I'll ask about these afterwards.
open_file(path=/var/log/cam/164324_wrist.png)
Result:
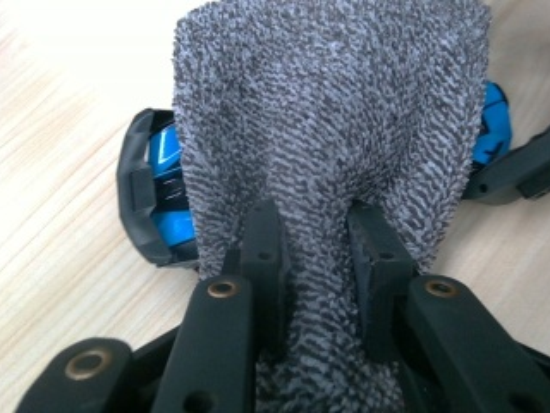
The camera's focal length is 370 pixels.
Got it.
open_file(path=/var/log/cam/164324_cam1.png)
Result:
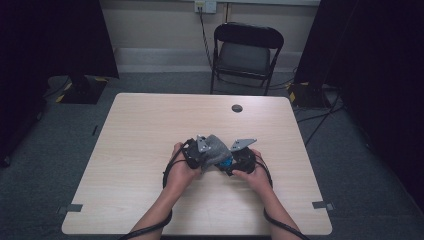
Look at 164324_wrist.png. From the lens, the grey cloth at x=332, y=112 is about 10 cm away.
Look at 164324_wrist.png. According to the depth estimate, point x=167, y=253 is 13 cm from the camera.
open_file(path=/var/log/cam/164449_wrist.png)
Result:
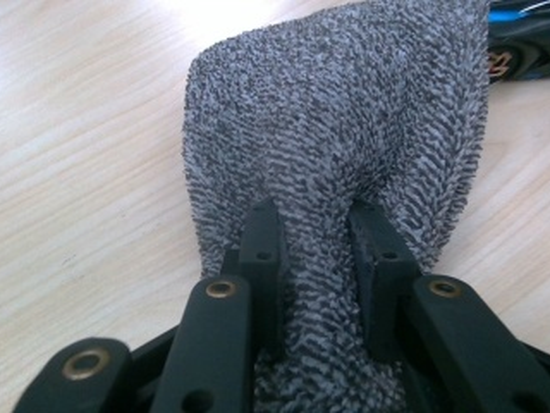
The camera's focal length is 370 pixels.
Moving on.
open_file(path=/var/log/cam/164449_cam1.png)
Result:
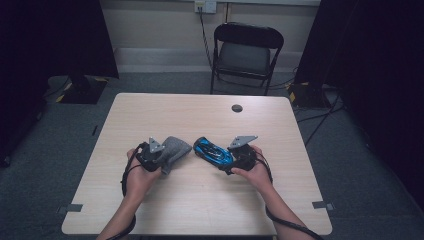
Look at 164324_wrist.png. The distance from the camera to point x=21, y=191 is 20 cm.
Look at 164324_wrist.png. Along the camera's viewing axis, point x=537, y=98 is 16 cm out.
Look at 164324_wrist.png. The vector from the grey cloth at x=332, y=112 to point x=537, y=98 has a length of 12 cm.
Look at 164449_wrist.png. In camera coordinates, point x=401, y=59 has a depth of 10 cm.
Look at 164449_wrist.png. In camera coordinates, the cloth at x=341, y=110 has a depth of 10 cm.
